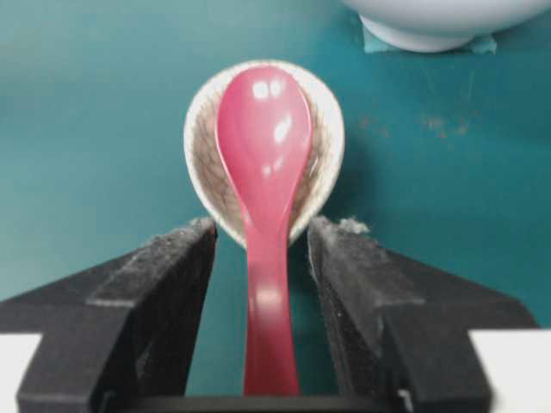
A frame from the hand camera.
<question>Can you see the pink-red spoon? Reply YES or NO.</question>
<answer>YES</answer>
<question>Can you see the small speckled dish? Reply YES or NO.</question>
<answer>YES</answer>
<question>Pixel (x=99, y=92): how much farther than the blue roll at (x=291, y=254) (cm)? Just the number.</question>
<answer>not in this picture</answer>
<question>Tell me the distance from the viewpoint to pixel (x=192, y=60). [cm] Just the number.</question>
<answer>28.4</answer>
